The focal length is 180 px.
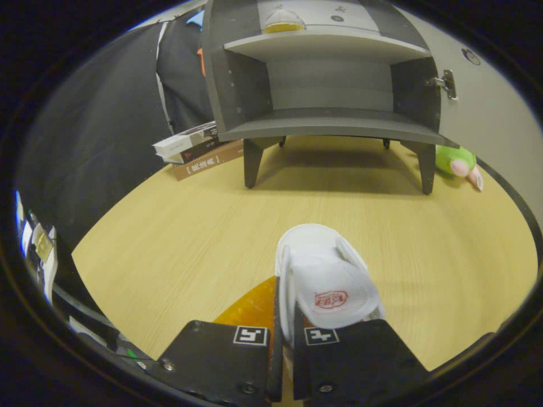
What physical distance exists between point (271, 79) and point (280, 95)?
0.065m

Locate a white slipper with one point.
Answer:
(324,277)

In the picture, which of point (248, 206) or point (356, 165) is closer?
point (248, 206)

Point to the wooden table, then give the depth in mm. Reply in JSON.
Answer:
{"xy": [188, 237], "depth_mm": 252}

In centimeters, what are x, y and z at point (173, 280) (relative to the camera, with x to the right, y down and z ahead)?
(-12.4, 10.8, 18.4)

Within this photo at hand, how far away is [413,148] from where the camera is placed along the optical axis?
0.245 m

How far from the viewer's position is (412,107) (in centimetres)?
26.0

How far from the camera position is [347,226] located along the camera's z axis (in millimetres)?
230

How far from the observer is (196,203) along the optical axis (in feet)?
1.104

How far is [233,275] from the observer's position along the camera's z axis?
0.187 metres

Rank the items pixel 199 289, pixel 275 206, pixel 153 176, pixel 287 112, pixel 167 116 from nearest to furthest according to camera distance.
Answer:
pixel 199 289
pixel 275 206
pixel 287 112
pixel 153 176
pixel 167 116

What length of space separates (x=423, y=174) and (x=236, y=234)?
358 mm

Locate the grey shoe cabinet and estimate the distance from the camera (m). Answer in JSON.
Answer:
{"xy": [329, 85], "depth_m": 0.381}

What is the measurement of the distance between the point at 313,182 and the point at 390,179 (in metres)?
0.170

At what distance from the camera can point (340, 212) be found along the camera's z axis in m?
0.259

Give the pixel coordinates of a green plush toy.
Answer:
(456, 161)

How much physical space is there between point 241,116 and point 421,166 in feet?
1.193

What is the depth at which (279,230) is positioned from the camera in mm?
245

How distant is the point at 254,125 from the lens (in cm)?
28.7

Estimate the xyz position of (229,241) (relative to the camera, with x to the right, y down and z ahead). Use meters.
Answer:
(-0.058, 0.058, 0.239)
